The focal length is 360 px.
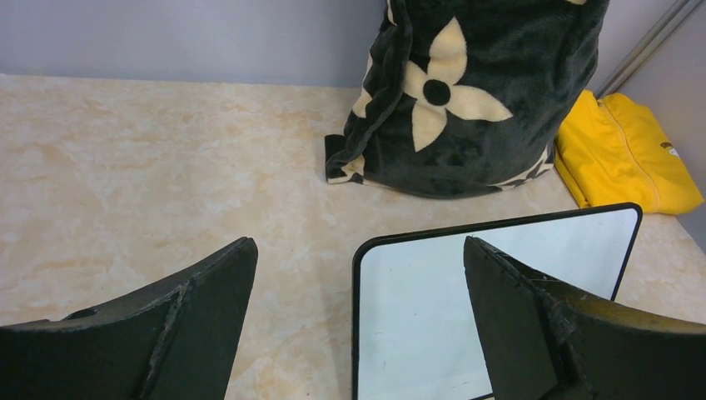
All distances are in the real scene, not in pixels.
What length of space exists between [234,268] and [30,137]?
54.4 cm

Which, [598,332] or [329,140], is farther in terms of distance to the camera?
[329,140]

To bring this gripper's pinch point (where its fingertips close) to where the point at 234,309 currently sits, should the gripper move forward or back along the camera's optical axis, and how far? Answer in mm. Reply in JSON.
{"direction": "back", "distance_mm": 25}

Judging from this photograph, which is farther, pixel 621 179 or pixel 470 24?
pixel 621 179

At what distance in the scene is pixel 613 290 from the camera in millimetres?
382

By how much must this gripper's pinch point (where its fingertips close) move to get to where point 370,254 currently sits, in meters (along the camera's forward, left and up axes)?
(0.119, -0.008, -0.021)

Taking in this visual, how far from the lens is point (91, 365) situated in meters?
0.060

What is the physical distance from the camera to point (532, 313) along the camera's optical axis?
89 millimetres

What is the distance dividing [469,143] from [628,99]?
1.788 ft

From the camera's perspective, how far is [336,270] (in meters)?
0.459

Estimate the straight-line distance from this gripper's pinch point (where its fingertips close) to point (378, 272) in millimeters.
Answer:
134

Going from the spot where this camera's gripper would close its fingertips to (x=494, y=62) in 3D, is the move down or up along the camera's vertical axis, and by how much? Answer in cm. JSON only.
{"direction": "up", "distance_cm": 17.1}

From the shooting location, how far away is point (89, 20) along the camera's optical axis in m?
0.509

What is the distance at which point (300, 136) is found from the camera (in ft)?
1.916

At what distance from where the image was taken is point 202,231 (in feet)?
1.482

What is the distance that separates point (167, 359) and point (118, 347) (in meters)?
0.019

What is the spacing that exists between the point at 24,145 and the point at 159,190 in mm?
187

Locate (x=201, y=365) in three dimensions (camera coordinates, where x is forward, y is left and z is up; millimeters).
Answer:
(100, 44, -46)

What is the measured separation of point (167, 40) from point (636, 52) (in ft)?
3.017

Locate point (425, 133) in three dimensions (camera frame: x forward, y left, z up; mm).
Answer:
(464, -85, 85)

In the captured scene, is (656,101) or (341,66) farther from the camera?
(656,101)

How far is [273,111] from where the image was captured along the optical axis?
60.4 centimetres

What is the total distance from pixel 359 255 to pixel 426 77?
253 millimetres

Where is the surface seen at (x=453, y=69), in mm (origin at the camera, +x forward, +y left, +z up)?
(404, -106, 147)

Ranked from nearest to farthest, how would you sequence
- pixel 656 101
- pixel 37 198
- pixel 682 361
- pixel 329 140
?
pixel 682 361 < pixel 37 198 < pixel 329 140 < pixel 656 101

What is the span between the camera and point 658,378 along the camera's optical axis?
5.2 cm

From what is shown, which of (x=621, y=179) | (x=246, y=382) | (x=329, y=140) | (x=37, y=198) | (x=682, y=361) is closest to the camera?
(x=682, y=361)
